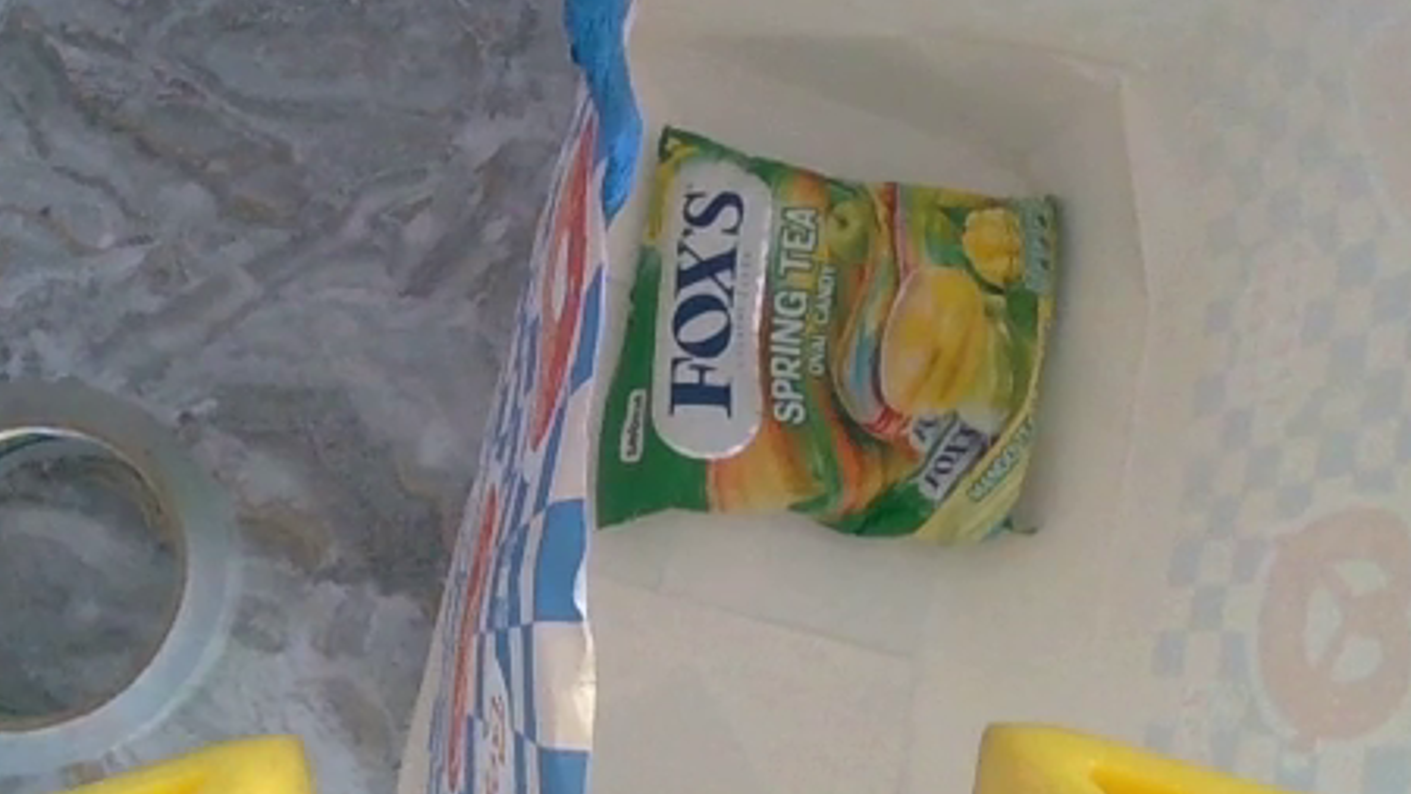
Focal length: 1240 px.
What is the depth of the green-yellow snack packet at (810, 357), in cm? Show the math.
Physical size ≈ 13.1 cm
Edges: (629, 324), (1036, 400)
Size in pixels = √((1036 - 629)² + (400 - 324)²) = 414 px
Distance = focal length · physical size / size in pixels = 1240 · 13.1 / 414 = 39.2 cm
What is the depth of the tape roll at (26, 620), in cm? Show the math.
Physical size ≈ 10.1 cm
Edges: (26, 384), (26, 770)
Size in pixels = 770 - 384 = 386 px
Distance = focal length · physical size / size in pixels = 1240 · 10.1 / 386 = 32.4 cm
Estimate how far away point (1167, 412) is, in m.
0.346
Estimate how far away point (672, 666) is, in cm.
39.0
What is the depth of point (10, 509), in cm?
36.8
